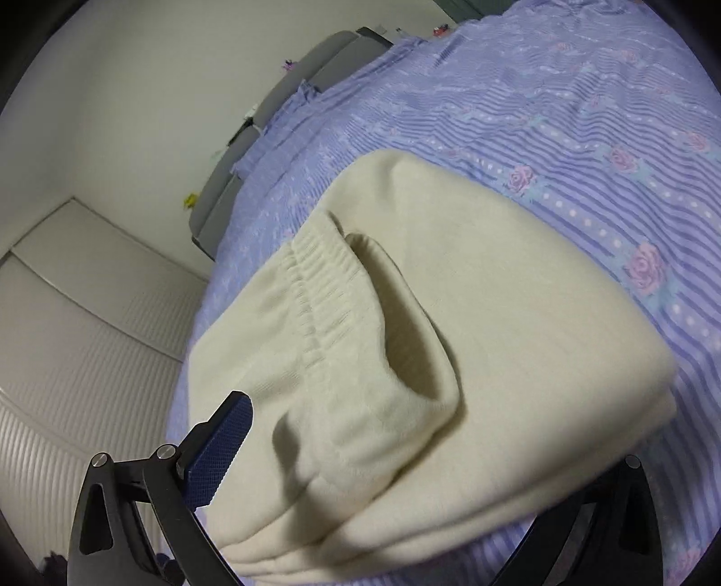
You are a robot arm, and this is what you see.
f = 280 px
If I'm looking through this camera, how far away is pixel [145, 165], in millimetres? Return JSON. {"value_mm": 1447}
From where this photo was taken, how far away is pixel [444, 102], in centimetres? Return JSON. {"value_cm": 23.3}
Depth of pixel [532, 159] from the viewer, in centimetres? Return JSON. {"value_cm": 12.3}
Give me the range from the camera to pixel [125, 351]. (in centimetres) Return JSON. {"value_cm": 126.8}
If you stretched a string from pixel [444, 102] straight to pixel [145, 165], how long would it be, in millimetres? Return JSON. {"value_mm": 2332}
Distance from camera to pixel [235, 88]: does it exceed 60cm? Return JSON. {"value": true}
